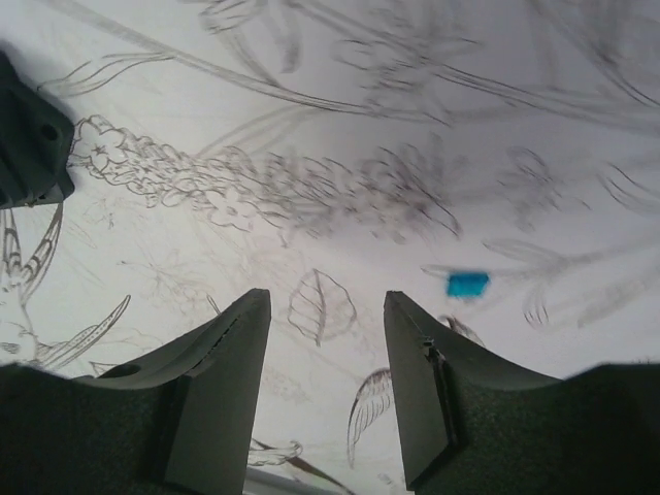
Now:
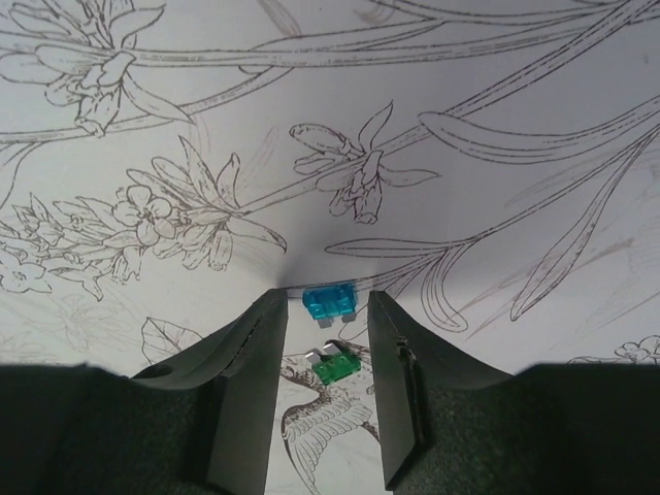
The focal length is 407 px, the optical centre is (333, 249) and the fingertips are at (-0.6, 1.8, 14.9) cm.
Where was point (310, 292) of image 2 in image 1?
[455, 274]
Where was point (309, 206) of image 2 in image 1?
[492, 209]
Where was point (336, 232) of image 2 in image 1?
[498, 231]
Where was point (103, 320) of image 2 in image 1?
[275, 264]
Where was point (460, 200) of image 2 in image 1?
[591, 228]
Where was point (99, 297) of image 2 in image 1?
[286, 244]
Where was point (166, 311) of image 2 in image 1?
[334, 268]
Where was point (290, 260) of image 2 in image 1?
[455, 246]
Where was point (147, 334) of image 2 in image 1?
[305, 284]
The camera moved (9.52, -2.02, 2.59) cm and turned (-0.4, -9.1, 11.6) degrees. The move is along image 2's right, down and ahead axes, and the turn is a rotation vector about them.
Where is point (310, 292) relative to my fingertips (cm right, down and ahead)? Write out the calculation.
In image 1: (455, 274)
Lens distortion: small
Corrected for the turn = (455, 274) rotated by (0.4, 9.1, -11.6) degrees = (532, 239)
Shift in x = 532 − 310 = 222 px
Pixels from centre = 532 − 333 = 199 px
Depth = (focal length × move right − pixels from centre × move ahead) ÷ shift = (407 × 9.52 − 199 × 2.59) ÷ 222 = (3874.64 − 515.41) ÷ 222 = 3359.23 ÷ 222 = 15.1 cm
Right of the camera = (x − centre x) × depth ÷ focal length = (310 − 333) × 15.1 ÷ 407 = -0.9 cm
Down from the camera = (y − centre y) × depth ÷ focal length = (292 − 249) × 15.1 ÷ 407 = 1.6 cm
From the fingertips = (right, down, depth) − fingertips = (-0.9, 1.6, 15.1) − (-0.6, 1.8, 14.9) = (-0.3, -0.2, 0.2) cm
Between the fingers? yes
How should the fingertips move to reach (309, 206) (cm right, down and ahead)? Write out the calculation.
In image 1: (492, 209)
Lens distortion: small
Corrected for the turn = (492, 209) rotated by (0.4, 9.1, -11.6) degrees = (559, 162)
Shift in x = 559 − 309 = 250 px
Pixels from centre = 559 − 333 = 226 px
Depth = (focal length × move right − pixels from centre × move ahead) ÷ shift = (407 × 9.52 − 226 × 2.59) ÷ 250 = (3874.64 − 585.34) ÷ 250 = 3289.3 ÷ 250 = 13.2 cm
Right of the camera = (x − centre x) × depth ÷ focal length = (309 − 333) × 13.2 ÷ 407 = -0.8 cm
Down from the camera = (y − centre y) × depth ÷ focal length = (206 − 249) × 13.2 ÷ 407 = -1.4 cm
From the fingertips = (right, down, depth) − fingertips = (-0.8, -1.4, 13.2) − (-0.6, 1.8, 14.9) = (-0.2, -3.2, -1.7) cm
Between the fingers? no
